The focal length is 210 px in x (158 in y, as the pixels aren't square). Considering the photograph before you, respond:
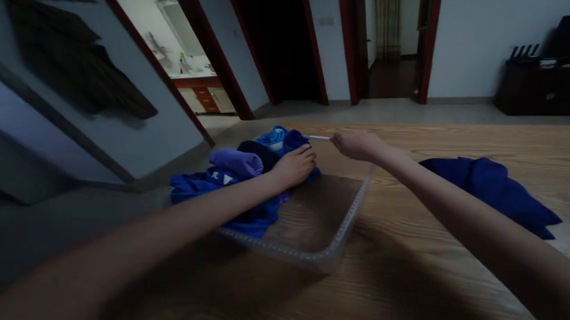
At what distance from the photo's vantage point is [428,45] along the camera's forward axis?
1680 millimetres

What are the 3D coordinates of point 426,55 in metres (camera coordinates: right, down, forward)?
(1.440, -1.423, 1.782)

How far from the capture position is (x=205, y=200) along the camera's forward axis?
33.1 cm

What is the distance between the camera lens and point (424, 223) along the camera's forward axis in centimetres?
38.6

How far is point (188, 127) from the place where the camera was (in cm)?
230.0

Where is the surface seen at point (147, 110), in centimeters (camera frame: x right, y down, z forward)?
(-100.4, -50.8, 182.5)

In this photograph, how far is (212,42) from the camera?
7.344 ft

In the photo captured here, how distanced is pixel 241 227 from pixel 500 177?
48.2 cm

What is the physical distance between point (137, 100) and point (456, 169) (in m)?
2.003

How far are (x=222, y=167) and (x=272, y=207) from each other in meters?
0.149

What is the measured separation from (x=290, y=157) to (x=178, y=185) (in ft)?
0.657

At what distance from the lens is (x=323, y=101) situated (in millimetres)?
2828

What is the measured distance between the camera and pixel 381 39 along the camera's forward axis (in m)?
4.828

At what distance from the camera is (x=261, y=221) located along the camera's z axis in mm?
436

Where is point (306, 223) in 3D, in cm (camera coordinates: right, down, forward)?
(4.7, 16.3, 45.4)

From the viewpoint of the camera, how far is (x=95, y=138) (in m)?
1.772
